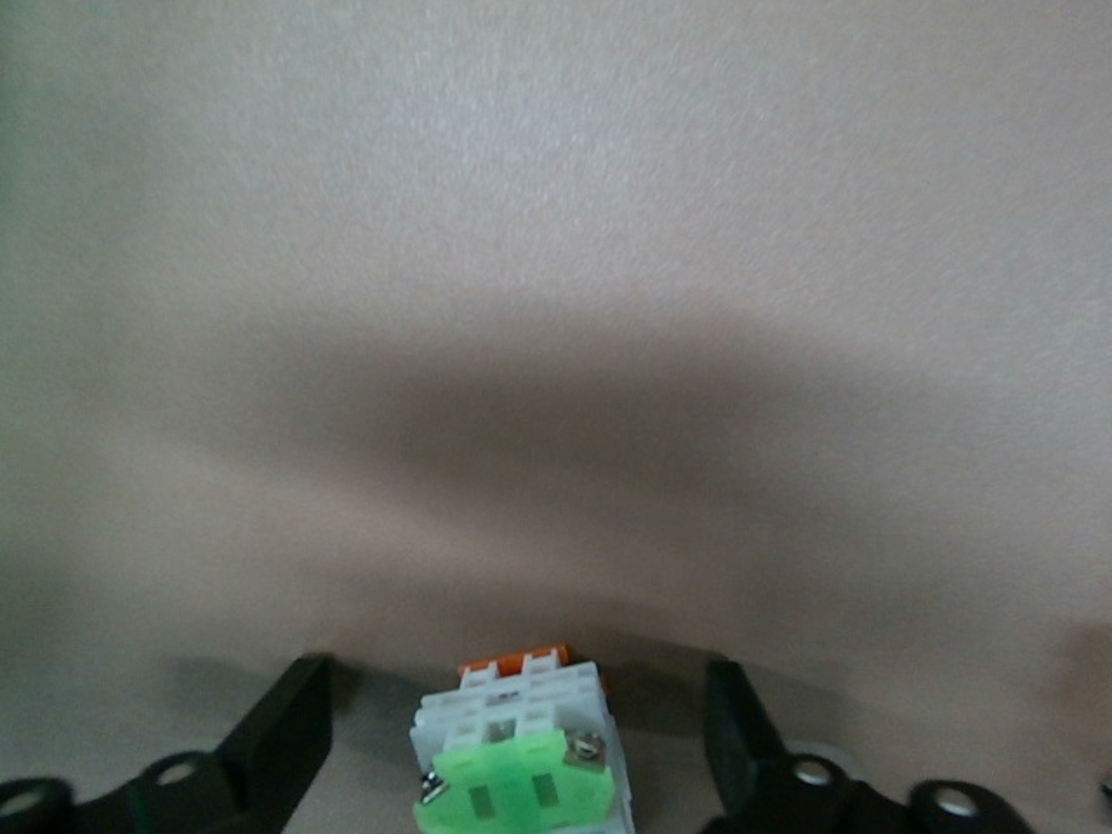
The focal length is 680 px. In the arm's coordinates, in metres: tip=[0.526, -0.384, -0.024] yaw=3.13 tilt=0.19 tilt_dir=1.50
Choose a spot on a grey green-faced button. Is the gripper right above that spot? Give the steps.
Grey green-faced button: pixel (520, 781)
Spot straight below the gripper: (519, 679)
Error right in the image: about 0.003 m
Error up in the image: about 0.008 m (measured parallel to the ground, though from here the point appears below the landing spot)
Image right, in the arm's axes = (cos(yaw), sin(yaw)) = (cos(3.13), sin(3.13)) = (-1.000, 0.012)
Image up, in the arm's axes = (-sin(yaw), cos(yaw)) = (-0.012, -1.000)
Move = error right * image right + error up * image up = 0.003 * (-1.000, 0.012) + 0.008 * (-0.012, -1.000) = (-0.003, -0.008) m
Goal = tip + move = (0.526, -0.384) + (-0.003, -0.008) = (0.523, -0.392) m
Length of the move = sqrt((-0.003)^2 + (-0.008)^2) = 0.009 m
Lined up (within 0.02 m)? 0.009 < 0.02, so yes
